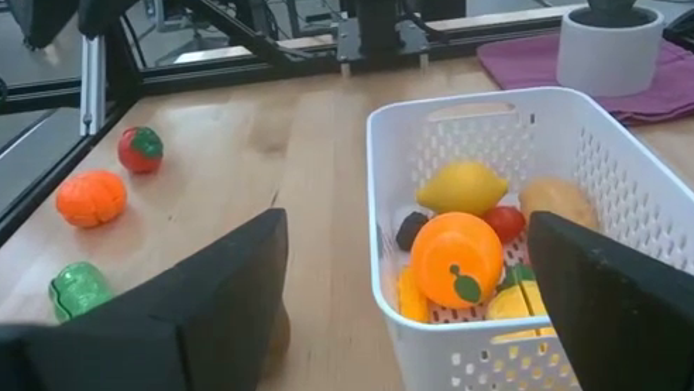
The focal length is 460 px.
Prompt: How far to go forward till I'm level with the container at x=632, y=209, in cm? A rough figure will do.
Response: 13 cm

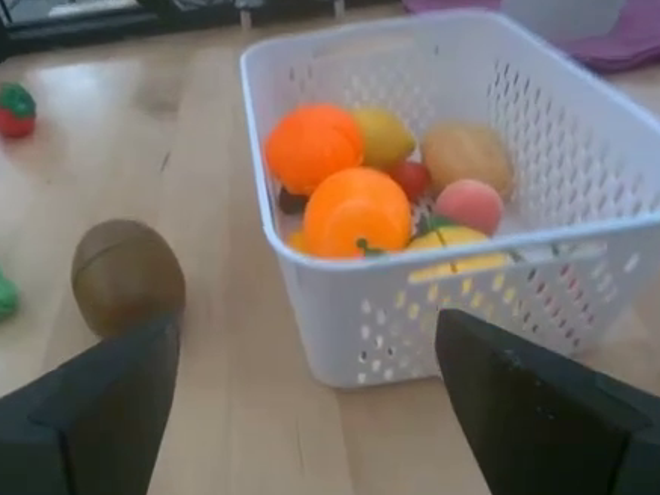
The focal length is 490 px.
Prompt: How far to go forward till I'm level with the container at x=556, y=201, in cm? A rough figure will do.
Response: 15 cm

